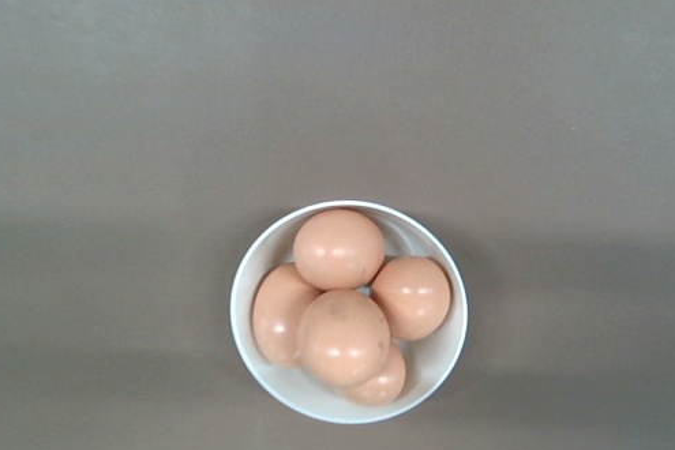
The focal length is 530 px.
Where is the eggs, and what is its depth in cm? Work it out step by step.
Position in the image: (342, 337)
Edge pixels: (309, 305), (377, 374)
Span in the image = sqrt((377 - 309)^2 + (374 - 305)^2) = 97 px
Actual span ≈ 4.4 cm
Depth = focal length * actual span / span in the image = 530 * 4.4 / 97 = 24.0 cm
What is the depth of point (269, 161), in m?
0.281
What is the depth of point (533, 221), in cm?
28.5
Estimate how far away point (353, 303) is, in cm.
23.6
